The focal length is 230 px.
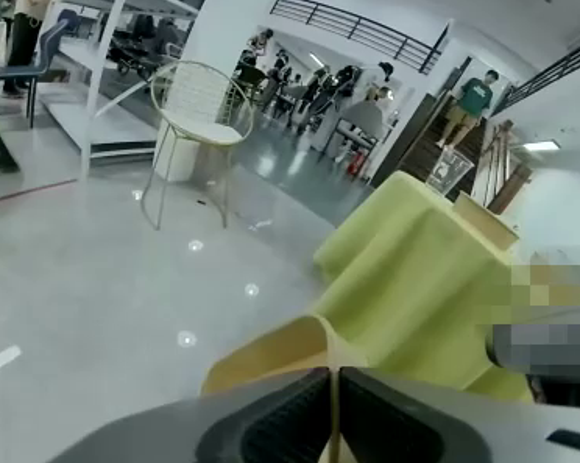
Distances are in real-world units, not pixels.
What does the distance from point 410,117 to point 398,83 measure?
4.207 meters

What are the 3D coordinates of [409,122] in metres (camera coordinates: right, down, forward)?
(1.305, -1.282, 2.347)

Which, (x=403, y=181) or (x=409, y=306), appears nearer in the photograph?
(x=409, y=306)

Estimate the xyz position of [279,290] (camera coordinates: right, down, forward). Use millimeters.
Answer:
(-51, 274, 1069)

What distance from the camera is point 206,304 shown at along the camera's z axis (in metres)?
0.855

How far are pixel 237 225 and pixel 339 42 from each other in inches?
274.14

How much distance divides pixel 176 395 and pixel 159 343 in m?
0.175

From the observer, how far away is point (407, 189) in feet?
1.228

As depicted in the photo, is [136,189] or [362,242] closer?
[362,242]

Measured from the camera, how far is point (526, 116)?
8.418ft

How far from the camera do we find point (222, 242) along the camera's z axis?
1199 mm

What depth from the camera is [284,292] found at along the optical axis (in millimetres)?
1070

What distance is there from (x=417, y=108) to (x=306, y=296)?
2469mm

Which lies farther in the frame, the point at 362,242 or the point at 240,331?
the point at 240,331

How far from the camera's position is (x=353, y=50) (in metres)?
5.548

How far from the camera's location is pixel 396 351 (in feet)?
1.002

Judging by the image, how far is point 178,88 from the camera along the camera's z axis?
4.091ft
